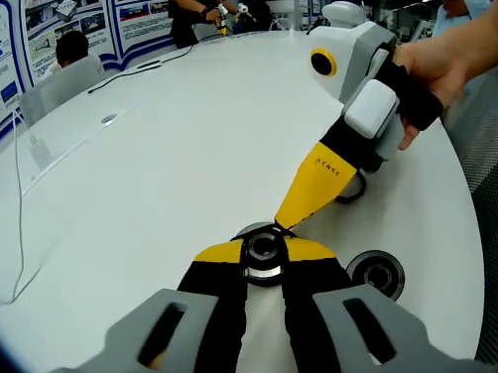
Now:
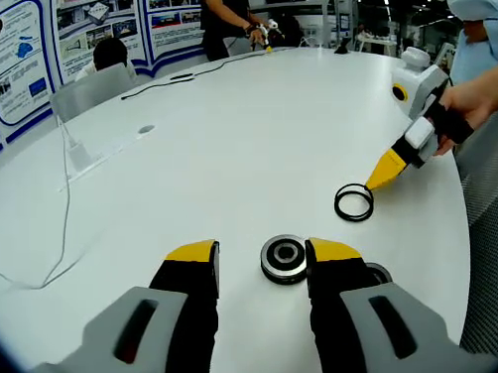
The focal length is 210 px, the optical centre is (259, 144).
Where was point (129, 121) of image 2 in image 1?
[93, 114]
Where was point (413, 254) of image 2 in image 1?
[412, 238]
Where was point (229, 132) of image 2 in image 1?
[194, 115]
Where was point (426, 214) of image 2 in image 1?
[420, 192]
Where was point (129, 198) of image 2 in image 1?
[89, 196]
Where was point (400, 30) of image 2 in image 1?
[373, 14]
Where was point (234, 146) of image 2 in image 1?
[199, 129]
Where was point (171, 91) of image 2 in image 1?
[137, 80]
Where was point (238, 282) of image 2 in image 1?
hidden
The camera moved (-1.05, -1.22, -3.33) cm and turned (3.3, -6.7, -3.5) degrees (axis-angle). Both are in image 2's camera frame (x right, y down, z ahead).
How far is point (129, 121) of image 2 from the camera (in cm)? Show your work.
Match in image 1: (93, 114)
Lens distortion: too large to triangulate
Estimated depth ≈ 49.2 cm
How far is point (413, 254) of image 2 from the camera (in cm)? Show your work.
Match in image 1: (412, 238)
Lens distortion: too large to triangulate
Estimated depth ≈ 14.1 cm
